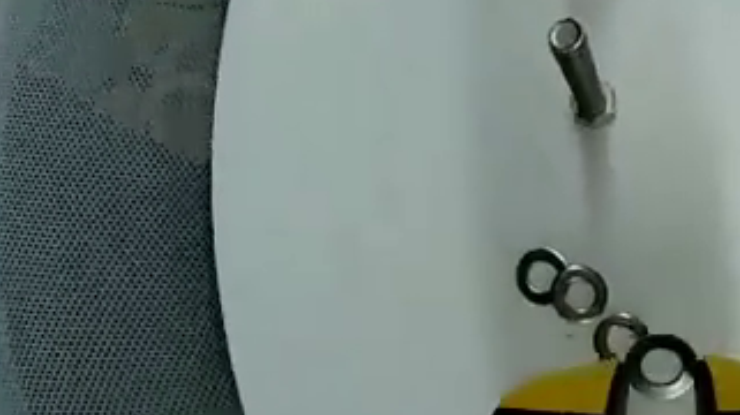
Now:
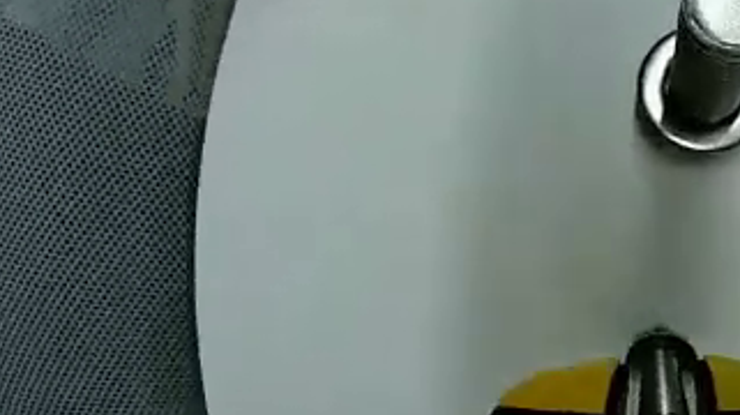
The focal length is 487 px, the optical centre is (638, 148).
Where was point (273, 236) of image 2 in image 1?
[281, 132]
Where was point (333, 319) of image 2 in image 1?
[334, 175]
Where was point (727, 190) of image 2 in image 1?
out of view
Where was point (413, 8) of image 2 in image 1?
out of view
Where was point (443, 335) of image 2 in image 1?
[423, 149]
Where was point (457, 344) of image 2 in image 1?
[435, 152]
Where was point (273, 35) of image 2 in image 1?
out of view
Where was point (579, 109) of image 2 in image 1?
out of view
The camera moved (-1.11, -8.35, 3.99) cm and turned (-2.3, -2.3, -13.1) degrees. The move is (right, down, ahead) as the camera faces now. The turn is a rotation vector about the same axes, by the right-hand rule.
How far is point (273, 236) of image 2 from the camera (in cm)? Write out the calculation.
In image 1: (281, 132)
Lens distortion: too large to triangulate
Estimated depth ≈ 14.3 cm
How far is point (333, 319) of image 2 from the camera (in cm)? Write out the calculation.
In image 1: (334, 175)
Lens distortion: too large to triangulate
Estimated depth ≈ 13.8 cm
